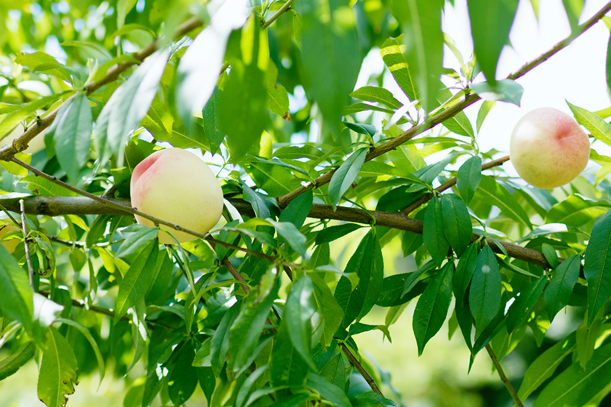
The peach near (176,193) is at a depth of 0.577 meters.
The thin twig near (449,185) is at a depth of 0.705 meters.
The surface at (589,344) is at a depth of 0.677 meters.
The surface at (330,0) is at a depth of 0.409 meters.
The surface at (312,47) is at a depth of 0.397 meters.
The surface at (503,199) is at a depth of 0.743 meters.
